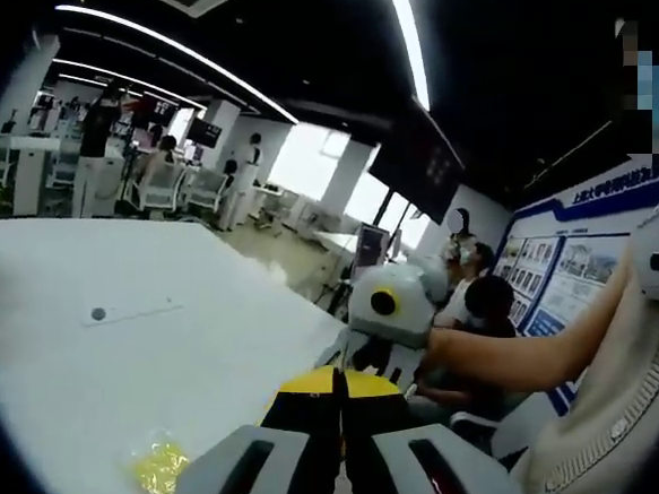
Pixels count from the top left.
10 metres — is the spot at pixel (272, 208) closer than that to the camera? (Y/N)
Y
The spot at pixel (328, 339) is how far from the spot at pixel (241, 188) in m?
Approximately 3.18 metres.
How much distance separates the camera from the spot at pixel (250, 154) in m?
3.25 metres or so.
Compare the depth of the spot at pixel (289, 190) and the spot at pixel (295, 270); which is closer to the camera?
The spot at pixel (295, 270) is closer to the camera.
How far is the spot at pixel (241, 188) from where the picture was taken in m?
I'd estimate 3.34 metres.
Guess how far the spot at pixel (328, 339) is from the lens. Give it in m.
About 0.69 metres.
